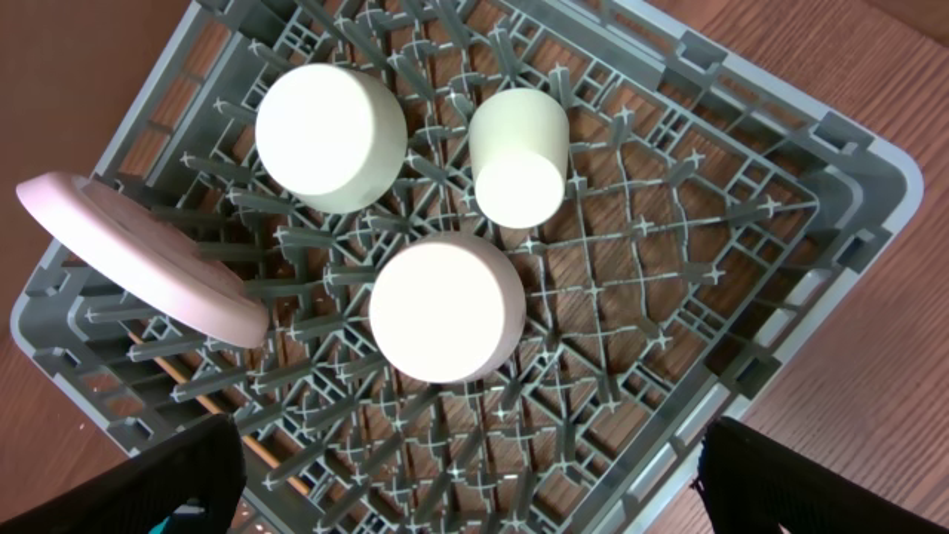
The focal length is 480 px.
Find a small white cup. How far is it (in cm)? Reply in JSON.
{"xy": [331, 134], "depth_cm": 35.5}
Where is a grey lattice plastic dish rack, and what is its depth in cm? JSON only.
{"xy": [598, 424], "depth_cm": 39.4}
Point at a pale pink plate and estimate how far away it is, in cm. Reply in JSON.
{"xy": [134, 246], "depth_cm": 27.6}
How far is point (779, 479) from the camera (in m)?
0.071
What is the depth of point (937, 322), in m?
0.350
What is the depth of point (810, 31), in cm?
36.7
